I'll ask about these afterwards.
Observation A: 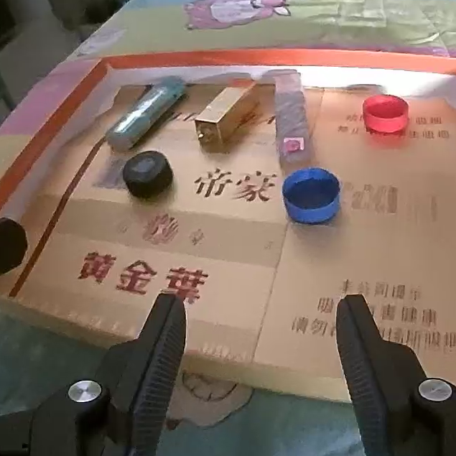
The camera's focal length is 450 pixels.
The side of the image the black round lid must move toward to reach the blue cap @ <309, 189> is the right.
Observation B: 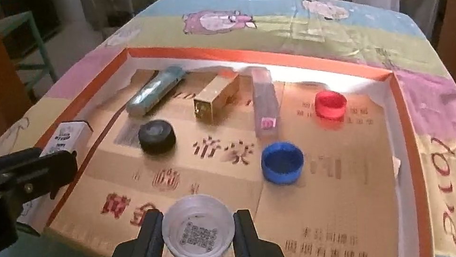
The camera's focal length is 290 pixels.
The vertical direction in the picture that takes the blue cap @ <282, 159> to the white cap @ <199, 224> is down.
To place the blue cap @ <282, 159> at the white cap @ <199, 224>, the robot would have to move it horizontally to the left in the image.
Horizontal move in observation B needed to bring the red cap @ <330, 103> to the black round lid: left.
